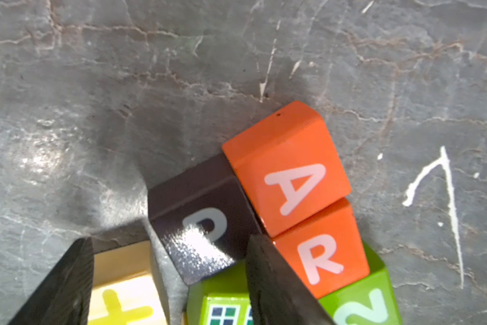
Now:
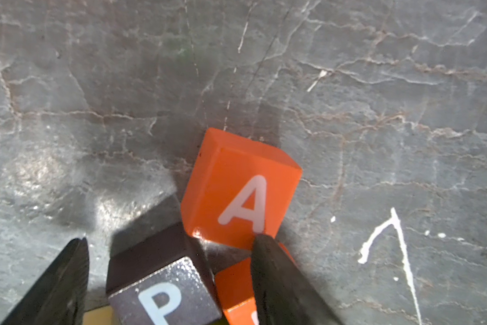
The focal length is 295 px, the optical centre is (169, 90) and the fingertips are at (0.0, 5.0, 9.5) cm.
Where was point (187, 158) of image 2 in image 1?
[232, 82]
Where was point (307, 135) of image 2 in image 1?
[359, 62]
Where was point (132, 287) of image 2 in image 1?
[177, 212]
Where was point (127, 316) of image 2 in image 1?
[170, 243]
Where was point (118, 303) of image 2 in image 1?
[161, 228]
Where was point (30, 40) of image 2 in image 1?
out of view
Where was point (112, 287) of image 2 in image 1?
[155, 213]
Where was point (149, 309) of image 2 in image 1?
[193, 236]
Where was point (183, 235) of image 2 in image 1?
[227, 166]
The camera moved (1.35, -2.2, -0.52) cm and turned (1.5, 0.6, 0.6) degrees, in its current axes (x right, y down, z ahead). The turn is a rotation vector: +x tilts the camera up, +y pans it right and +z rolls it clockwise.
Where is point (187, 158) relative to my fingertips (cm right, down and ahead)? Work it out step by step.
Match in image 1: (232, 82)
Lens distortion: small
With the camera's turn undone = (232, 82) rotated by (-1.5, -0.6, -0.6) degrees = (229, 89)
Shift in y = 89 - 158 = -69 px
Pixels from centre = 89 - 90 = -1 px
Depth = (focal length * move down - pixels from centre * move ahead) / shift = (295 * (-2.2) - (-1) * (-0.52)) / (-69) = (-649 - 0.52) / (-69) = -649.52 / (-69) = 9.4 cm
Right of the camera ~ 0.5 cm
Down from the camera ~ 2.0 cm
From the fingertips = (right, down, depth) - fingertips = (0.5, 2.0, 9.4) - (0.0, 5.0, 9.5) = (0.5, -3.0, -0.1) cm
If I closed now, would that point be between the fingertips? no
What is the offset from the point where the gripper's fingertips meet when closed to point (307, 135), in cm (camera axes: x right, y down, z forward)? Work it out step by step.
Match in image 1: (359, 62)
Lens distortion: small
With the camera's turn undone = (359, 62) rotated by (-1.5, -0.6, -0.6) degrees = (354, 68)
Shift in y = 68 - 135 = -67 px
Pixels from centre = 68 - 90 = -22 px
Depth = (focal length * move down - pixels from centre * move ahead) / shift = (295 * (-2.2) - (-22) * (-0.52)) / (-67) = (-649 - 11.44) / (-67) = -660.44 / (-67) = 9.9 cm
Right of the camera = (x - centre x) * depth / focal length = (307 - 169) * 9.9 / 295 = 4.6 cm
Down from the camera = (y - centre y) * depth / focal length = (135 - 90) * 9.9 / 295 = 1.5 cm
From the fingertips = (right, down, depth) - fingertips = (4.6, 1.5, 9.9) - (0.0, 5.0, 9.5) = (4.6, -3.5, 0.4) cm
If I closed now, would that point be between the fingertips? no
